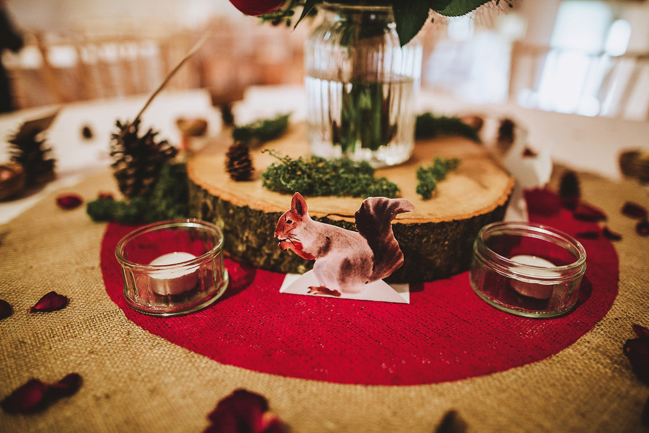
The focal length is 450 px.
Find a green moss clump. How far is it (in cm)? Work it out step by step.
Location: (325, 177)
Endpoints: (263, 172), (396, 185)
Span in the image = √((396 − 263)² + (185 − 172)²) = 134 px
True span ≈ 11.3 cm
Depth = focal length × true span / span in the image = 450 × 11.3 / 134 = 37.9 cm
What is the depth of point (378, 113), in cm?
40.7
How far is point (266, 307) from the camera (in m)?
0.35
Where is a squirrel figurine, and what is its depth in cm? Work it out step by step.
Location: (345, 245)
Endpoints: (279, 244), (398, 244)
Span in the image = 398 − 279 = 119 px
True span ≈ 8.9 cm
Depth = focal length × true span / span in the image = 450 × 8.9 / 119 = 33.7 cm
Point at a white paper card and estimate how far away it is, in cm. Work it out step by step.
Location: (366, 294)
Endpoints: (282, 282), (409, 295)
Span in the image = √((409 − 282)² + (295 − 282)²) = 128 px
True span ≈ 10.3 cm
Depth = focal length × true span / span in the image = 450 × 10.3 / 128 = 36.2 cm
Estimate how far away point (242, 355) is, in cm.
30.9
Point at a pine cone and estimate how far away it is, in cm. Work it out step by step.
Location: (137, 159)
Endpoints: (137, 120), (138, 196)
Span in the image = √((138 − 137)² + (196 − 120)²) = 76 px
True span ≈ 7.8 cm
Depth = focal length × true span / span in the image = 450 × 7.8 / 76 = 46.2 cm
